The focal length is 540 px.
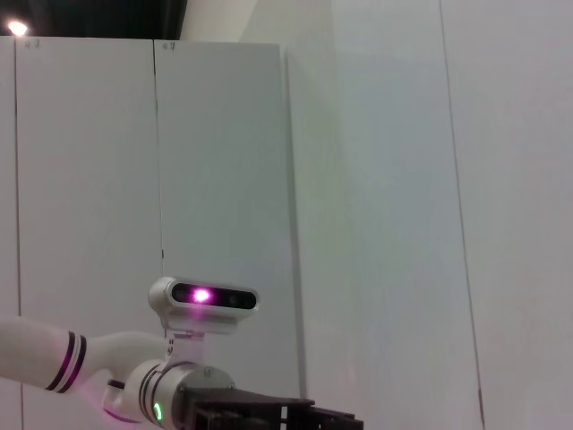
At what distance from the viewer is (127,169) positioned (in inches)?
52.42

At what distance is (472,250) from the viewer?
690 mm

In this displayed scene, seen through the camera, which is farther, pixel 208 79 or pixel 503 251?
pixel 208 79

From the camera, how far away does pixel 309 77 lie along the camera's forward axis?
120.1 centimetres

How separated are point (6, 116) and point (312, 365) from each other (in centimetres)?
93.5

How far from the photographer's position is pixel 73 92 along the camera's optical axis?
1.338 meters

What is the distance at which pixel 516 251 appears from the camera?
0.620 metres

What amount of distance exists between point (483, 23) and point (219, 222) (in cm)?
82.9

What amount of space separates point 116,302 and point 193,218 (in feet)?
0.880

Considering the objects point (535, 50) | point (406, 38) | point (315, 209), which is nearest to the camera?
point (535, 50)

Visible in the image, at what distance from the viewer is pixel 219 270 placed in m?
1.328

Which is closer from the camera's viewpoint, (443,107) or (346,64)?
(443,107)

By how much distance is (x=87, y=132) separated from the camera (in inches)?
52.38

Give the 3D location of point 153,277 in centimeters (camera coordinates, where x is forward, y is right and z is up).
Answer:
(130.9, -33.5, -14.6)

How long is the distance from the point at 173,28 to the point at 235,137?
223.2 centimetres

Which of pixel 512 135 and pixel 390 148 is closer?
pixel 512 135

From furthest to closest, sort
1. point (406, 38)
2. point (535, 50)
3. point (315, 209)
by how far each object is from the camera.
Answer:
point (315, 209), point (406, 38), point (535, 50)

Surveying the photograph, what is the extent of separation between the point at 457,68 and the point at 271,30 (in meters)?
0.855

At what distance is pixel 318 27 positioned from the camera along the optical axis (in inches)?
45.25

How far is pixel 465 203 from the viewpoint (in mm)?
701

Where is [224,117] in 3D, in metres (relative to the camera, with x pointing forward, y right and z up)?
(1.377, -0.173, 0.251)

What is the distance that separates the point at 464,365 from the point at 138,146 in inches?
37.28

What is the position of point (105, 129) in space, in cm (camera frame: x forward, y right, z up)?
(133.6, -45.8, 21.4)
